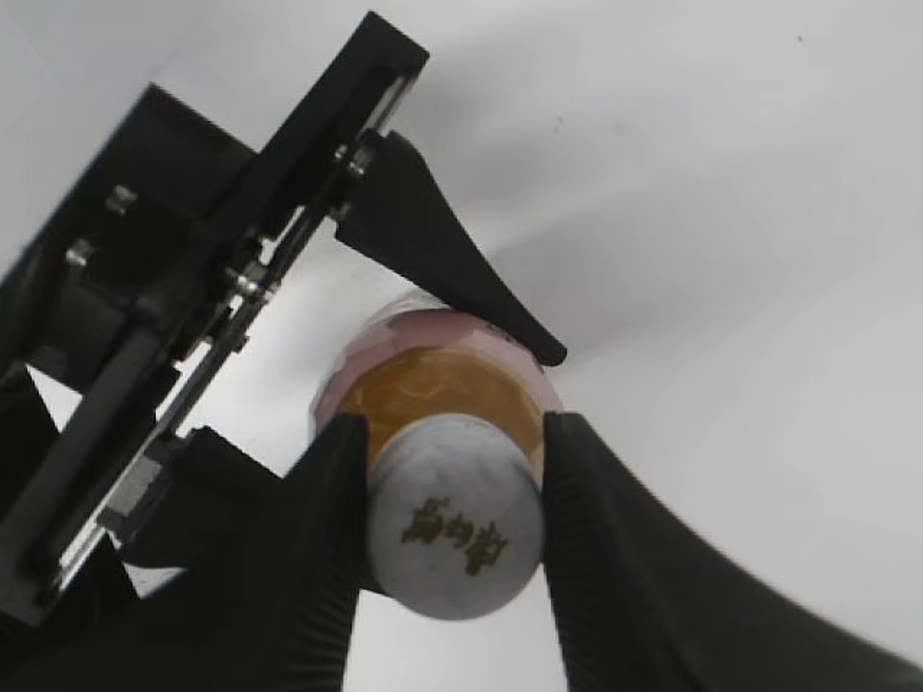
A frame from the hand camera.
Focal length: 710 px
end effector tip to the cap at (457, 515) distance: 13 mm
